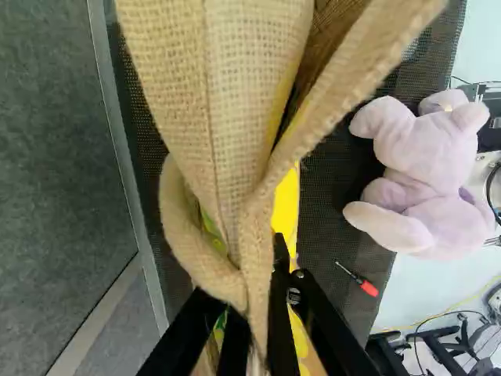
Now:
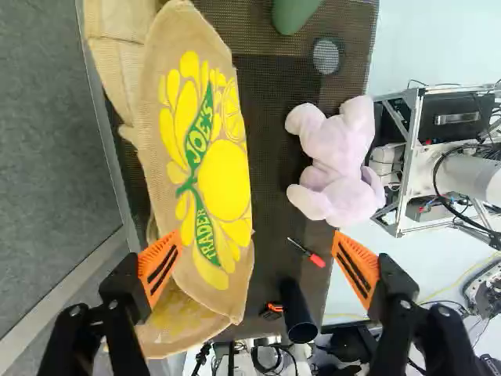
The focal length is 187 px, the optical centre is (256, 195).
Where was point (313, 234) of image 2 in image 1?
[365, 258]
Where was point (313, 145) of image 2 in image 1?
[400, 152]
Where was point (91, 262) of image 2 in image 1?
[101, 311]
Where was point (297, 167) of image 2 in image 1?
[356, 178]
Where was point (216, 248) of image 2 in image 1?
hidden
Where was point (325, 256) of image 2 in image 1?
[377, 283]
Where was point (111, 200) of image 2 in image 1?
[125, 223]
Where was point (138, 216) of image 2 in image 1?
[156, 236]
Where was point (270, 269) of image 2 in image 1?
hidden
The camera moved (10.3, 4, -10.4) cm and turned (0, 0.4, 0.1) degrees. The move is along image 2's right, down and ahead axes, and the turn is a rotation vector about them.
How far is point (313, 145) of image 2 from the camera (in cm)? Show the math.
Same point in image 1: (400, 152)
Lens distortion: small
Without the rotation = (400, 152) rotated by (0, -0.4, -0.1) degrees = (398, 152)
Parallax in x = 398 - 313 = 85 px
Pixels from centre = 398 - 256 = 142 px
Depth = (focal length * move right - pixels from centre * move ahead) / parallax = (187 * 10.3 - 142 * (-10.4)) / 85 = (1926.1 - (-1476.8)) / 85 = 3402.9 / 85 = 40.0 cm
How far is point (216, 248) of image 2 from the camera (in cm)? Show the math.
Same point in image 1: hidden, so can't triangulate
Depth by eye ≈ 33.0 cm
